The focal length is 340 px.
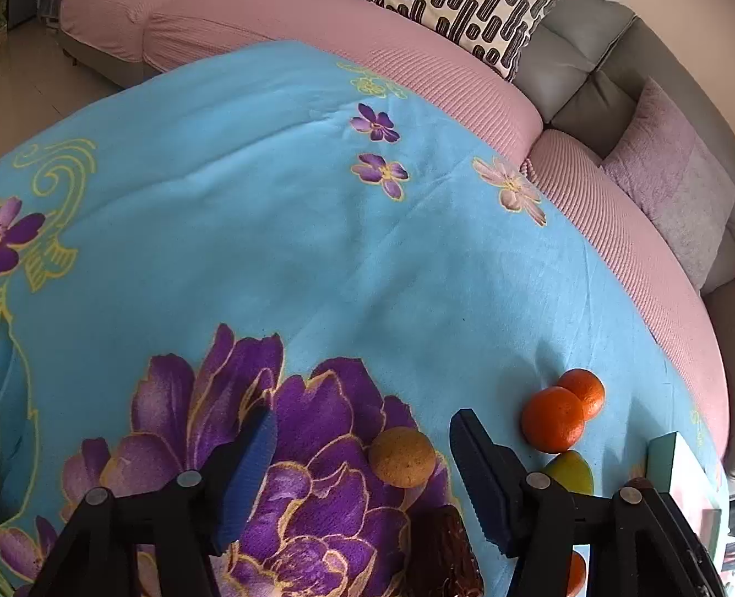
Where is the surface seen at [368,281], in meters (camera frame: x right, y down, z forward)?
(0.000, -0.008, 0.169)

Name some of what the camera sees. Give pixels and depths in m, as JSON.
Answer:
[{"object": "small tan fruit", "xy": [402, 456], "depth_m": 0.113}, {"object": "dark date", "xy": [439, 568], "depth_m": 0.095}]

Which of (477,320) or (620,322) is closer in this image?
(477,320)

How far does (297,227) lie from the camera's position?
0.17 meters

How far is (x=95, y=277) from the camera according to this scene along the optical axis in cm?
10.9

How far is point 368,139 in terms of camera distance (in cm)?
23.0

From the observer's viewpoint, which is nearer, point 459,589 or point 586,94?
point 459,589

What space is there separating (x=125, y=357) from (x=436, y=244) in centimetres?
17.6

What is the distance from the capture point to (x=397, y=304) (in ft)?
0.56

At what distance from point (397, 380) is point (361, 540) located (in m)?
0.07

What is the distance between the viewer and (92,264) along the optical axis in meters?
0.11

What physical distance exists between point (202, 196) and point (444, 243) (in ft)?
0.47

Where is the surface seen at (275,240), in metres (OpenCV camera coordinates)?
(-0.044, -0.029, 0.158)

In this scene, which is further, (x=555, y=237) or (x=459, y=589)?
(x=555, y=237)

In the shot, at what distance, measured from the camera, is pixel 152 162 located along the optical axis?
0.15m

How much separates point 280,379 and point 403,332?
65 millimetres

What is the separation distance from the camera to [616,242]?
370 millimetres

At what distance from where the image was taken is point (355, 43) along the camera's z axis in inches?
14.81
